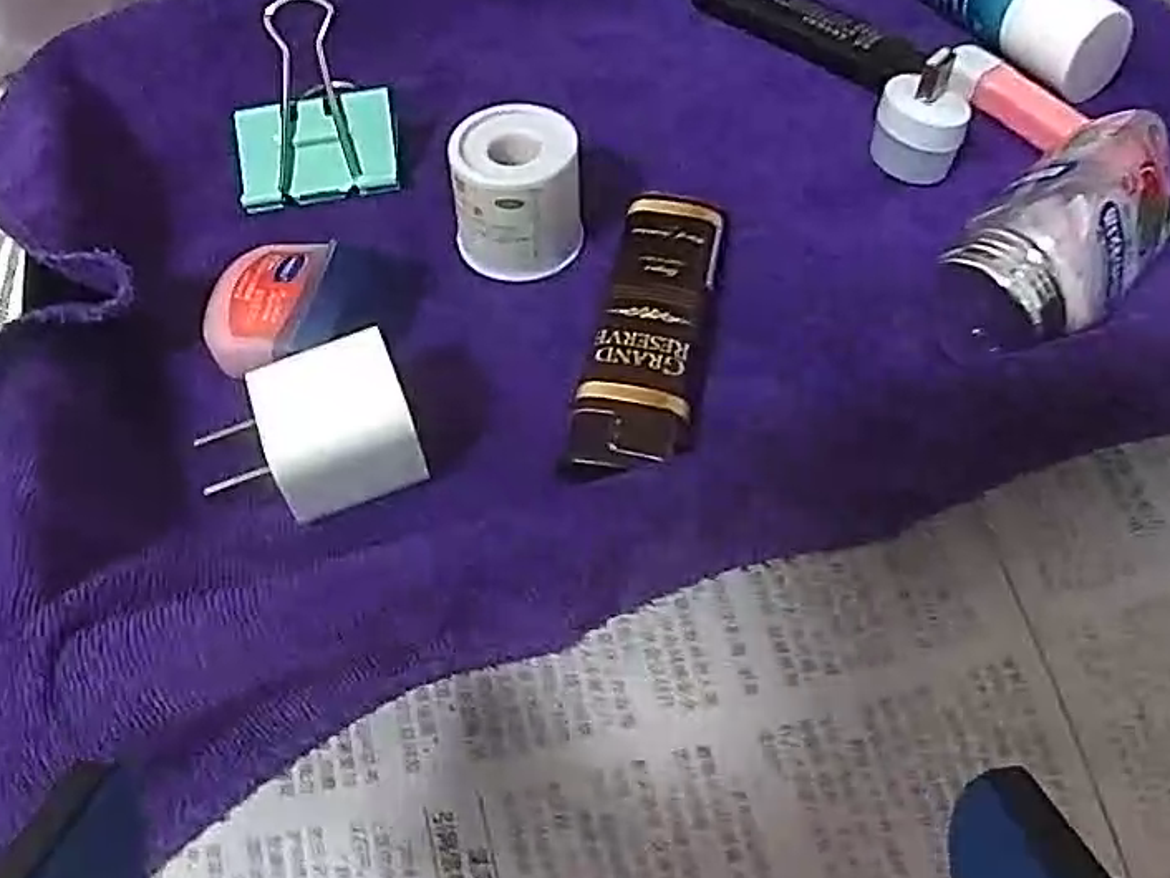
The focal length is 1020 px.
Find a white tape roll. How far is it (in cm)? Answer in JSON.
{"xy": [514, 191], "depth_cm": 21.2}
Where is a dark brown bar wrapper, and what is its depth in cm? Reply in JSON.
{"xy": [647, 337], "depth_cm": 21.1}
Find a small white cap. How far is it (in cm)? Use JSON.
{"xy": [917, 130], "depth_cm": 23.1}
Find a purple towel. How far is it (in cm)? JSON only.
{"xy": [400, 602], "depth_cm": 16.3}
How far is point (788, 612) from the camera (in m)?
0.19
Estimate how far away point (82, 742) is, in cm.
15.0
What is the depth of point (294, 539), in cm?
19.8
